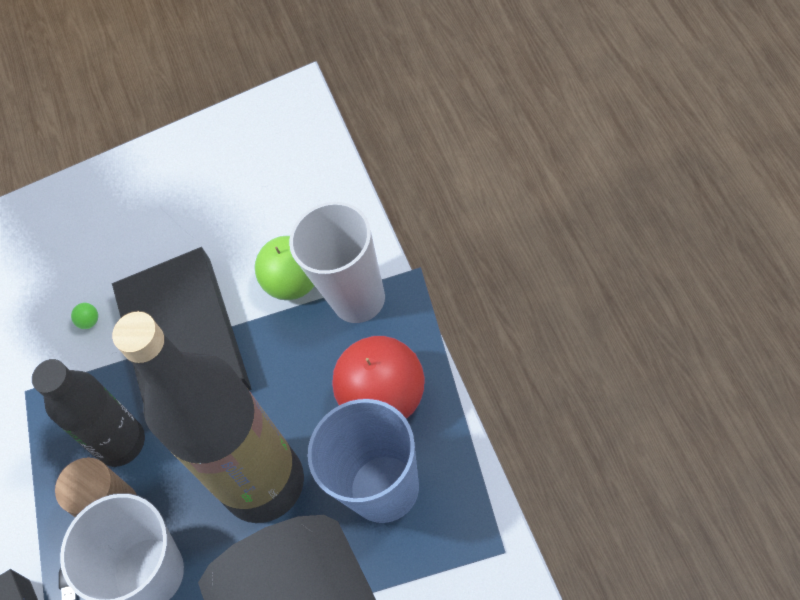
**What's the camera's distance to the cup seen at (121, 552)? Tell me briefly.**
It's roughly 1.052 metres from the lens.

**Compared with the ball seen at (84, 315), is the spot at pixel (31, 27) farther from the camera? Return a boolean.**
true

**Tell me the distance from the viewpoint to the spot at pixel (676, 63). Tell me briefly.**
2.134 metres or so.

